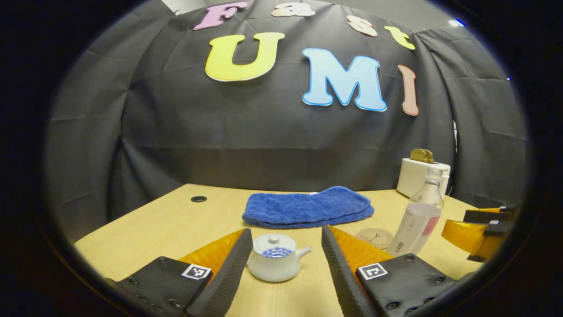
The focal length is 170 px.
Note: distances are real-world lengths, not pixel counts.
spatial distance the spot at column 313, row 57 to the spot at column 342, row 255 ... 76.4 centimeters
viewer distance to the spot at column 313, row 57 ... 57.7 centimeters
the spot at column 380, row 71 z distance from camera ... 55.8 centimeters
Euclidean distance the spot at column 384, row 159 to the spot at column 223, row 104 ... 73.4 centimeters
